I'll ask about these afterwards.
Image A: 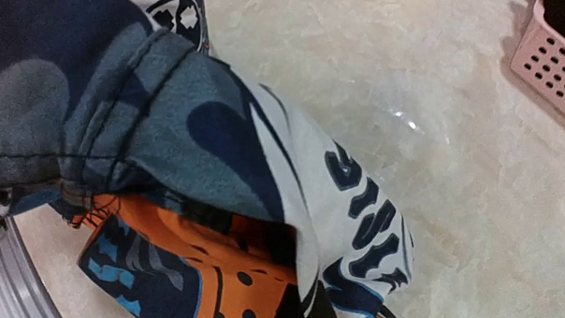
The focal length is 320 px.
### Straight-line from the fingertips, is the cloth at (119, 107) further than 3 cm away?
Yes.

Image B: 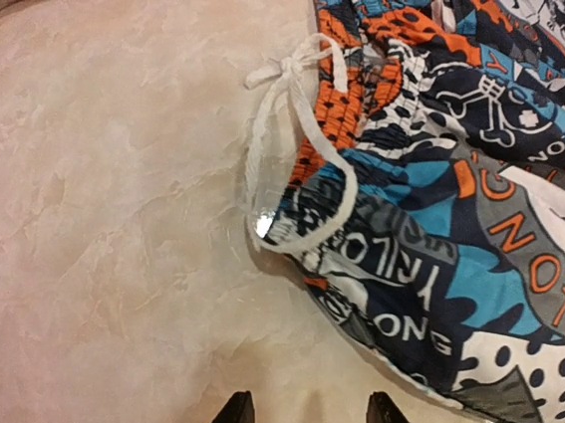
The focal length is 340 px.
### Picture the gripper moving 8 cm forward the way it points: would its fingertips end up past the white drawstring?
No.

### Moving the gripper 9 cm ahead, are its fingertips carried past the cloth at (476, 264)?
Yes.

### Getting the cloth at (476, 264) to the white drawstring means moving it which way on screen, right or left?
Left.

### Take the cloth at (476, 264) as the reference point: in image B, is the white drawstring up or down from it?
Up.

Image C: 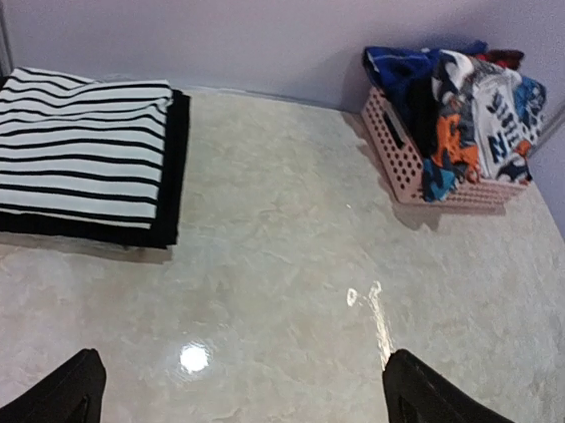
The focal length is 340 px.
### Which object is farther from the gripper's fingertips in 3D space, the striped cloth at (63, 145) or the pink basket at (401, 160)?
The pink basket.

